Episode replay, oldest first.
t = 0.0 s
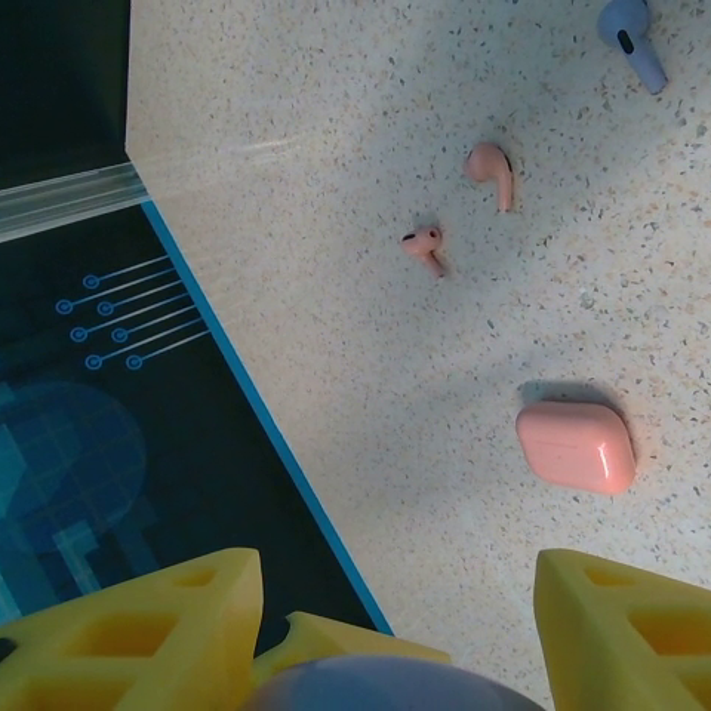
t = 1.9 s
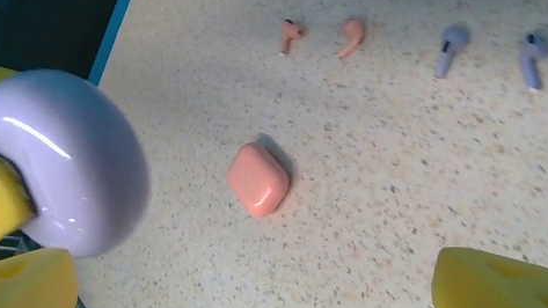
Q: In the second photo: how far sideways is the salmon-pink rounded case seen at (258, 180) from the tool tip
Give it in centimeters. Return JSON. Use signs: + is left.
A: {"left_cm": -0.7}
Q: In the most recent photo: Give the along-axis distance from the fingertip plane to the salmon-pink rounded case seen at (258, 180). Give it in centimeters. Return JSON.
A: {"estimate_cm": 22.0}
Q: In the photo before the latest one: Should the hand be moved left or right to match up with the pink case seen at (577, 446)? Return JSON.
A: {"estimate": "right"}
